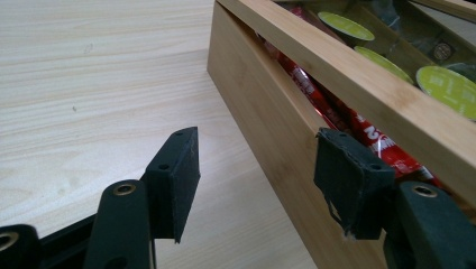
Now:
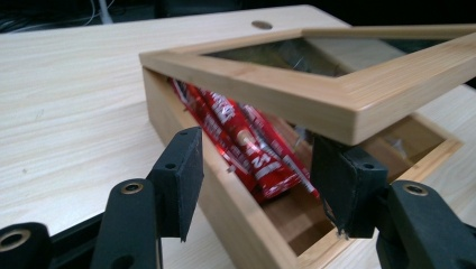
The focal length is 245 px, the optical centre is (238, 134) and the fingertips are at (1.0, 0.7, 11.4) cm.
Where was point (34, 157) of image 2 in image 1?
[83, 95]
